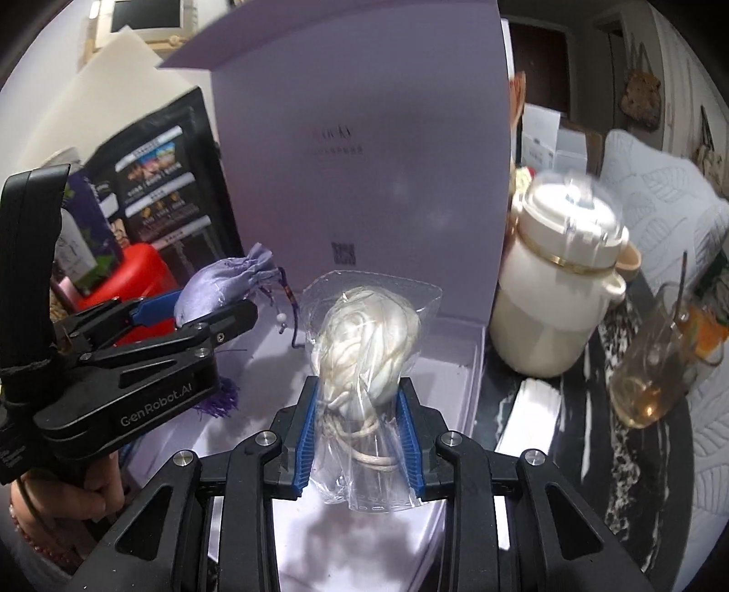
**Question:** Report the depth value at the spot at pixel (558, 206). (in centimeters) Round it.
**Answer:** 13

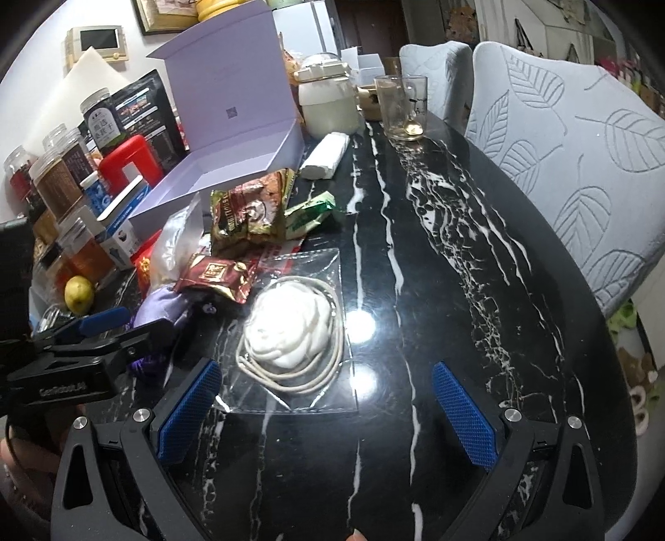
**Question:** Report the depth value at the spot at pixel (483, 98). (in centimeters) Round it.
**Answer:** 29

